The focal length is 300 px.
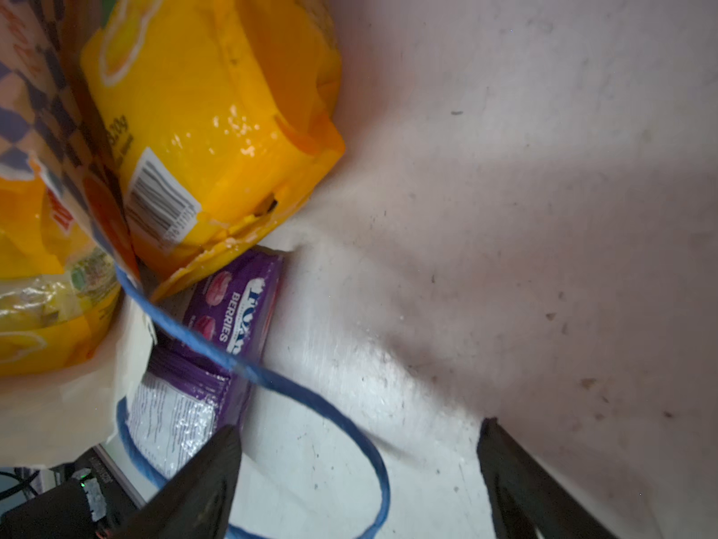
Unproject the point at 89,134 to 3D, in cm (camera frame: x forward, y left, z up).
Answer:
(11.7, 10.6, 5.0)

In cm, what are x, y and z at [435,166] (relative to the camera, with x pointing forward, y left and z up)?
(10.7, -2.7, 3.4)

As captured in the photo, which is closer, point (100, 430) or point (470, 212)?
point (470, 212)

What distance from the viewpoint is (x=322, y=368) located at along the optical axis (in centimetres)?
14.2

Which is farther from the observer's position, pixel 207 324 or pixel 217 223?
pixel 207 324

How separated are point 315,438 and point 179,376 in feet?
0.245

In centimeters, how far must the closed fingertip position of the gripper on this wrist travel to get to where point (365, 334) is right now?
4.2

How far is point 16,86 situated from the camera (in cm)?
8.9

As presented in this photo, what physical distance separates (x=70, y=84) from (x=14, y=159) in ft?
0.158

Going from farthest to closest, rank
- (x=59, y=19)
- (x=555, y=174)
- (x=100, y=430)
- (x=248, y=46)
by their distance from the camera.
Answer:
(x=100, y=430) → (x=59, y=19) → (x=555, y=174) → (x=248, y=46)

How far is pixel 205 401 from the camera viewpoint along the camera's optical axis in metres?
0.147

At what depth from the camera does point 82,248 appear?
0.125m

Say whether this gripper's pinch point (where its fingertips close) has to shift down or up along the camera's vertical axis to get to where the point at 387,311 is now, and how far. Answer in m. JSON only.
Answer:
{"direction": "up", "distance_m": 0.034}

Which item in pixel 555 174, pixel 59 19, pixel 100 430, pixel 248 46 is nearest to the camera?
pixel 248 46

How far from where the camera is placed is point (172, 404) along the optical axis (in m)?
0.153

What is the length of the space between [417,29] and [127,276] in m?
0.129

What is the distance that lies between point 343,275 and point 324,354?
1.45 inches

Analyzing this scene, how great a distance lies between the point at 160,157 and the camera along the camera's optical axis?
3.51 inches

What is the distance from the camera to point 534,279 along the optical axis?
3.74 inches

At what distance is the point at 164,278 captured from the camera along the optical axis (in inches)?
5.44

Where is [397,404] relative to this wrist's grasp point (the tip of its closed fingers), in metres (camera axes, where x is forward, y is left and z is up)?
(0.029, -0.018, -0.001)

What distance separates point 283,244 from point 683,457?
152mm

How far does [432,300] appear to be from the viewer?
11.3 centimetres

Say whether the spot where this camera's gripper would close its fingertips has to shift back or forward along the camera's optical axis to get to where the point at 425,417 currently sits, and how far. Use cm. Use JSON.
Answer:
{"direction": "forward", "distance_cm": 2.3}

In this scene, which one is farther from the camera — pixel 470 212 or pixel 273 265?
pixel 273 265

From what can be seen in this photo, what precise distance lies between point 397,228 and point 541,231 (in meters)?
0.048

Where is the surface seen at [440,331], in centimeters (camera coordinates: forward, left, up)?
(11.2, -3.0, -2.1)
